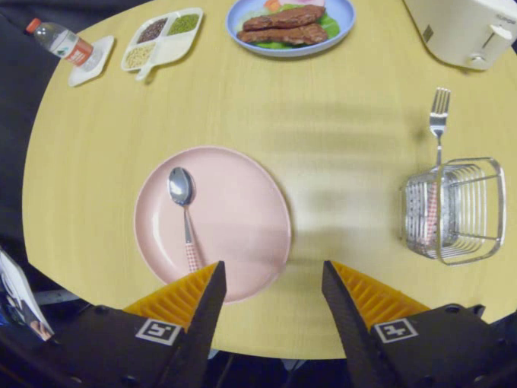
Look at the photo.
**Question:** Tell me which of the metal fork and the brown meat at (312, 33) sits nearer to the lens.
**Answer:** metal fork

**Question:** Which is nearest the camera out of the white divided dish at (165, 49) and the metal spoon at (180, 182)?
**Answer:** metal spoon

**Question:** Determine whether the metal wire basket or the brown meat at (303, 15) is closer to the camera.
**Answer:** metal wire basket

